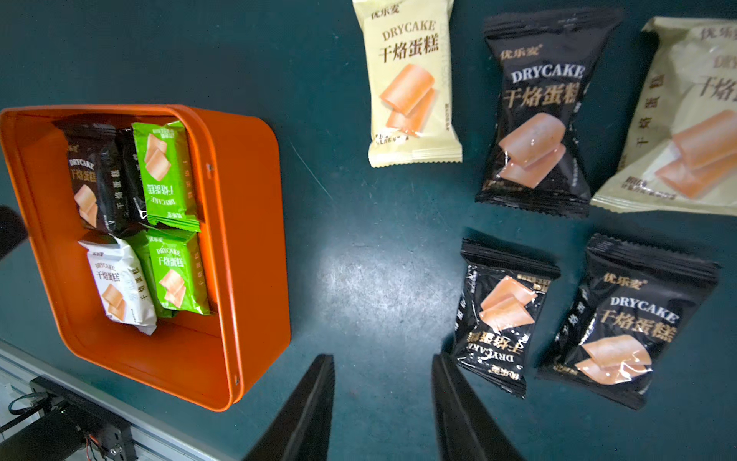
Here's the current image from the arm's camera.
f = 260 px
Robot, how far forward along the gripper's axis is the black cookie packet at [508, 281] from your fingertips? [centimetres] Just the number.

5.6

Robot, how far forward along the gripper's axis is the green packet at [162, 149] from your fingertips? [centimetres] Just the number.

12.6

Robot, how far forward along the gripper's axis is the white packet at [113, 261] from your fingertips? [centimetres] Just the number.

11.6

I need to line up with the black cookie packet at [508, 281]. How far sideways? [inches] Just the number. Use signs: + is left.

-2.8

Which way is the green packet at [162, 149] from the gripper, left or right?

left

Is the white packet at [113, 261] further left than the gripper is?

yes

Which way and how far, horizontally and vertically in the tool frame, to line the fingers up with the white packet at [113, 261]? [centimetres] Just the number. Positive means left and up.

[22.2, -3.2]

